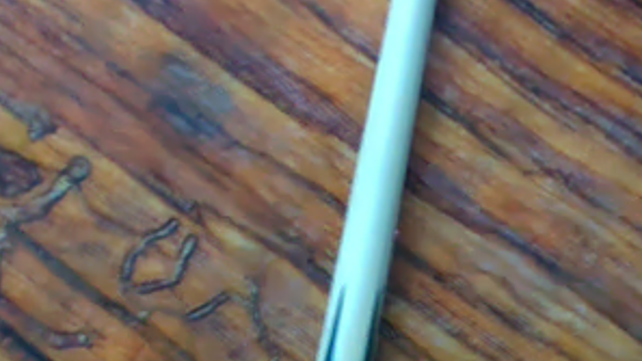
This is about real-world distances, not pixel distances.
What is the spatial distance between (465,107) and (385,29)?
3.5cm

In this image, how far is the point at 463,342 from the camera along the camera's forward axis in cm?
30.2

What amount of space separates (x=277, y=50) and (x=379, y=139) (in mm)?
44

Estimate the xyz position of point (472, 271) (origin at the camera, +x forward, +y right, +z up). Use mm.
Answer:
(303, 47, -28)

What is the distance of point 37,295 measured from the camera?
12.00 inches

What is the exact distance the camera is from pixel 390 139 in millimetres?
295

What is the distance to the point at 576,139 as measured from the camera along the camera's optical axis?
0.305 meters

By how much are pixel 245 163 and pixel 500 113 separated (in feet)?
0.269

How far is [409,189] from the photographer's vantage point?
306 mm

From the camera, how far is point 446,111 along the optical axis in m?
0.307

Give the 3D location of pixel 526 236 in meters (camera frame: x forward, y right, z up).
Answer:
(0.304, 0.065, -0.018)

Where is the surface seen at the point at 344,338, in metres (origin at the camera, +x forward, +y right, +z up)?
(0.290, 0.007, -0.047)

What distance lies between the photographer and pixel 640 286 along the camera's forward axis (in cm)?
30.2

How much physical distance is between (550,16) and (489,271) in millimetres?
83

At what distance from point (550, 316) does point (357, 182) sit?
0.074 metres

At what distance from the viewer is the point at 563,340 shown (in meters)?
0.301

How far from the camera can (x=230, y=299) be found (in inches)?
11.97

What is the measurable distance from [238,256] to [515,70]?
0.105m
